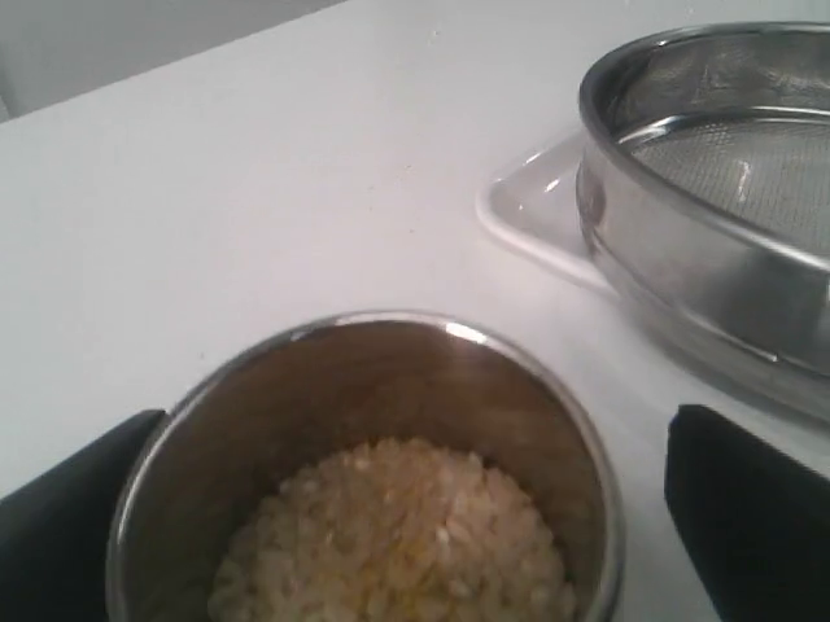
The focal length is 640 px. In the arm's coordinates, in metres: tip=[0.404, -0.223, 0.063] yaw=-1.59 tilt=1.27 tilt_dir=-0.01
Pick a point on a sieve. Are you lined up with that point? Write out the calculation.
Sieve: at (704, 175)
Going straight down, the gripper lands at: (429, 592)
Offset right in the image ≈ 0.121 m
Offset up in the image ≈ 0.167 m
Image right, in the arm's axes = (cos(yaw), sin(yaw)) = (cos(-1.59), sin(-1.59)) = (-0.019, -1.000)
Image up, in the arm's axes = (-sin(yaw), cos(yaw)) = (1.000, -0.019)
Move = offset right × image right + offset up × image up = 0.121 × (-0.019, -1.000) + 0.167 × (1.000, -0.019) = (0.165, -0.124) m
Target = tip + move = (0.404, -0.223) + (0.165, -0.124) = (0.569, -0.347) m
Length of the move = √(0.165² + (-0.124)²) = 0.206 m
Lined up (within 0.02 m)? 0.206 ≥ 0.02, so no
